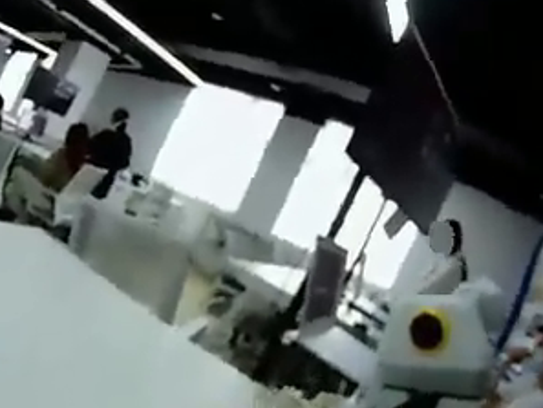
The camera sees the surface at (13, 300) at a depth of 0.589 m.
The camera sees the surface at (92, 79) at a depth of 5.671 m.
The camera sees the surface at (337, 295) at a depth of 1.061 m.
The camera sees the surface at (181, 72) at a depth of 5.262 m.
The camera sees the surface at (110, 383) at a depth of 0.517 m.
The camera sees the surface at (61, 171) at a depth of 2.840 m.
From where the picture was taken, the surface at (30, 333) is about 0.523 m away.
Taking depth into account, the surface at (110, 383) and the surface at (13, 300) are 0.263 m apart.
